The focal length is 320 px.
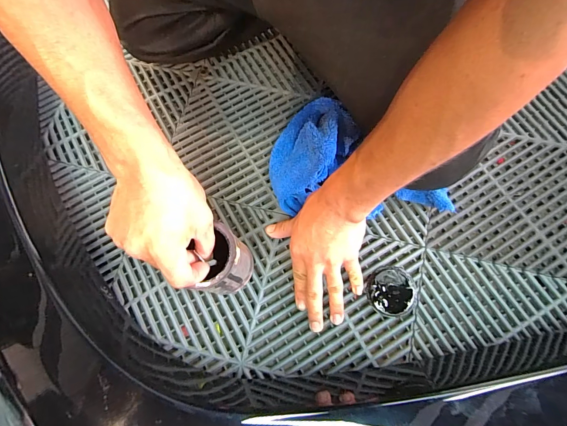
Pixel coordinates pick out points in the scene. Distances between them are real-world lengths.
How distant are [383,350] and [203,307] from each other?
0.781ft

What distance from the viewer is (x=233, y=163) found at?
48.7 centimetres

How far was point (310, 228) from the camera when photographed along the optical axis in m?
0.364

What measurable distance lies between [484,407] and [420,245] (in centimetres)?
19.5

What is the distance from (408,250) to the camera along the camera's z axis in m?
0.422

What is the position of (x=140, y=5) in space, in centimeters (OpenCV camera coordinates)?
(-18.5, -27.0, 42.6)

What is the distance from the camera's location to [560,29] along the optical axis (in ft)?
0.495

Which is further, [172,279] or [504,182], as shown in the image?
[504,182]

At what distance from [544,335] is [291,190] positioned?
366mm

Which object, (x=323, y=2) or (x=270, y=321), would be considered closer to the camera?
(x=323, y=2)

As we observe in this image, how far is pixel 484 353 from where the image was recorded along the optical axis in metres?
0.382

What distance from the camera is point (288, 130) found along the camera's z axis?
45.4cm

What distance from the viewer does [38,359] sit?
445mm

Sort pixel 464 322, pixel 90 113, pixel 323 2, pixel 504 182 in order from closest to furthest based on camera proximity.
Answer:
pixel 90 113
pixel 323 2
pixel 464 322
pixel 504 182

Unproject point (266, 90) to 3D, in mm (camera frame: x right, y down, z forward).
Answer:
(-27, -198, 517)

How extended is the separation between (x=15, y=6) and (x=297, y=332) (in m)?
0.400

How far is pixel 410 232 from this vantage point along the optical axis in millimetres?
428

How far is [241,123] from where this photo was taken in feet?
1.656

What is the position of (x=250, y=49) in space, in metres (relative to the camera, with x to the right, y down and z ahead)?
(-0.054, -0.275, 0.538)

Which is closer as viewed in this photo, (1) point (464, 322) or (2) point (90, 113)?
(2) point (90, 113)

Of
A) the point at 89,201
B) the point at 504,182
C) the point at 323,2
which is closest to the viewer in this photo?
the point at 323,2

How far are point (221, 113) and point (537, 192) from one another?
1.592 ft

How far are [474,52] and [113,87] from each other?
0.263 metres
